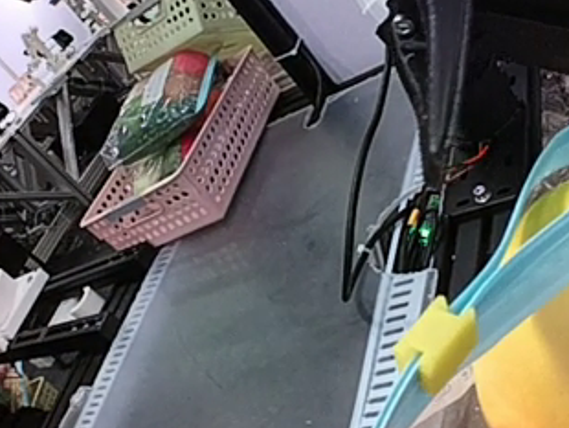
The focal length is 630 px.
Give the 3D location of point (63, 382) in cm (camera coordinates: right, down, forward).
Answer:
(-28.2, 21.2, 74.6)

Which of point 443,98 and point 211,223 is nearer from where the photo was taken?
point 443,98

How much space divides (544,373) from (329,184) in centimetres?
51.4

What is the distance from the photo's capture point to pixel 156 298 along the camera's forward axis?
2.323 ft

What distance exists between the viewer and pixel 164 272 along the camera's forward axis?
74.2 cm

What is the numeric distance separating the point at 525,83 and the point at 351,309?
0.834 feet

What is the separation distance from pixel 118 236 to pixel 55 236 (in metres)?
2.778

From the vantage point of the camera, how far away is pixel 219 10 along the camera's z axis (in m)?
0.824

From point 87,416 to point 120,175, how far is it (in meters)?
0.340

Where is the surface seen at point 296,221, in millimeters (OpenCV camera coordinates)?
(12, 7, 627)

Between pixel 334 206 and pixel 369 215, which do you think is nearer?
pixel 369 215

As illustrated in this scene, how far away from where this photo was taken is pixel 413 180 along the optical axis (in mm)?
545

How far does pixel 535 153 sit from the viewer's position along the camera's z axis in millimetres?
462

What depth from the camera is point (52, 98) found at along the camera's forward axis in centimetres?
364.3

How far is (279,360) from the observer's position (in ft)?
1.617

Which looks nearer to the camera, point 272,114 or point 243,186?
point 243,186

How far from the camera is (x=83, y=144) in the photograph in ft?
12.313

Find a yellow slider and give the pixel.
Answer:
(437, 338)
